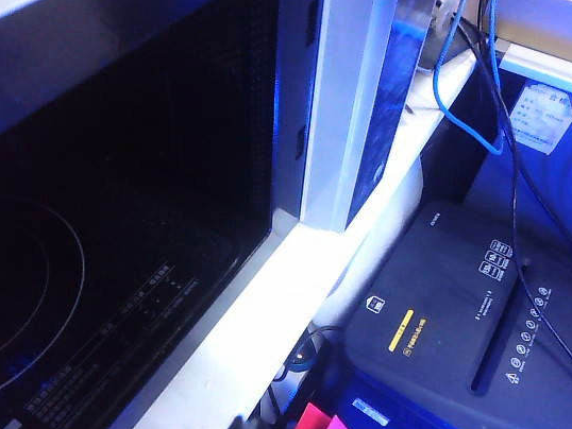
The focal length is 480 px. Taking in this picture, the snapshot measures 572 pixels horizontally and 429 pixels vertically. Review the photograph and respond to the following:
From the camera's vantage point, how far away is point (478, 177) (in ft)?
2.452

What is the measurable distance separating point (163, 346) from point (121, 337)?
25 millimetres

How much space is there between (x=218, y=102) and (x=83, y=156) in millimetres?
156

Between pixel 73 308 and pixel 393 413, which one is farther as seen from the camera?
pixel 393 413

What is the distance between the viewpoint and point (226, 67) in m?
0.250

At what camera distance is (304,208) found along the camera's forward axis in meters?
0.371

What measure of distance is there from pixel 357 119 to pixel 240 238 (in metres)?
0.112

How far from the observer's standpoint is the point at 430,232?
0.722 metres

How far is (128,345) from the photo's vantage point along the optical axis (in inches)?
11.12

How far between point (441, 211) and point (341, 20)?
550 mm

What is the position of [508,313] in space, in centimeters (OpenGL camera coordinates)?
(29.8, -13.3, -63.9)

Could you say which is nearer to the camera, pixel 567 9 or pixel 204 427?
pixel 204 427

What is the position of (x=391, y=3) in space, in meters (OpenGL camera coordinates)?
(0.052, 0.104, -0.242)

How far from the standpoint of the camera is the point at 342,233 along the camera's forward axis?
380 mm

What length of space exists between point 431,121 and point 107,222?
364mm

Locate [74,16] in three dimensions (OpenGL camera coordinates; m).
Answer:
(-0.052, 0.049, -0.122)

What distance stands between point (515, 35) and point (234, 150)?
48.5 cm

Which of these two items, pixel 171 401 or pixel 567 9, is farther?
pixel 567 9

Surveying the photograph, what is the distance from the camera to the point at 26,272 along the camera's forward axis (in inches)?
12.15

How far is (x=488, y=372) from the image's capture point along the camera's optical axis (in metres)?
0.585

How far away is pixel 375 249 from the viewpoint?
0.687 metres
